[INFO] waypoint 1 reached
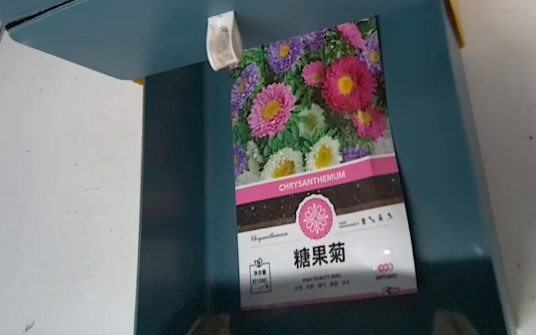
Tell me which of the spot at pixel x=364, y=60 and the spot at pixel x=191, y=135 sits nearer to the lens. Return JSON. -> {"estimate": "spot at pixel x=364, y=60"}
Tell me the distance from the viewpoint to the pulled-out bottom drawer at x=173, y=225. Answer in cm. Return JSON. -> {"estimate_cm": 29.4}
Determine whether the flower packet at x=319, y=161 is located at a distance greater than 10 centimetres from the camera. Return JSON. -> {"estimate": true}
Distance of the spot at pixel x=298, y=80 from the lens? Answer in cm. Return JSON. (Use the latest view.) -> {"estimate_cm": 29.6}
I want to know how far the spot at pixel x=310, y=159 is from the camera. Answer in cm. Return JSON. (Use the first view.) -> {"estimate_cm": 28.7}
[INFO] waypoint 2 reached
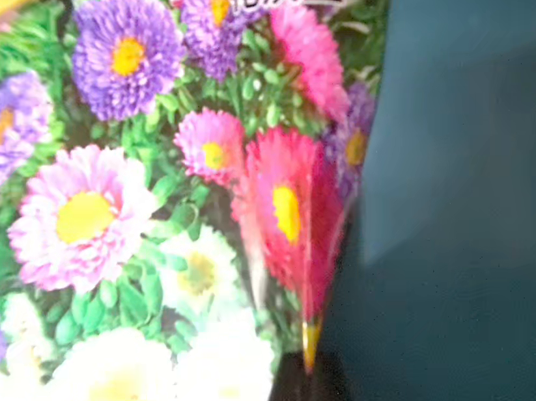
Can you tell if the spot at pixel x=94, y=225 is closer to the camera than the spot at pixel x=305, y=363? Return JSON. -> {"estimate": false}
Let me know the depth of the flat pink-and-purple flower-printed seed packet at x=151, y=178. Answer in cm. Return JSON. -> {"estimate_cm": 12.3}
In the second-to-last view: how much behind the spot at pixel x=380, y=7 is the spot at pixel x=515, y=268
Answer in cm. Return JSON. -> {"estimate_cm": 3.9}
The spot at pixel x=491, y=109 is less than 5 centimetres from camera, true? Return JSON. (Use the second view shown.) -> {"estimate": false}
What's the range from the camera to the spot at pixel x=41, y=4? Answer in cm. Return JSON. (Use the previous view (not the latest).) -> {"estimate_cm": 18.5}
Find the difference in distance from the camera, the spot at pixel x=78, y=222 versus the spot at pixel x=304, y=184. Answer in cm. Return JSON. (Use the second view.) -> {"estimate_cm": 3.1}
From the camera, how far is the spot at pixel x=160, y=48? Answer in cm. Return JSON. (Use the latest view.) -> {"estimate_cm": 11.5}
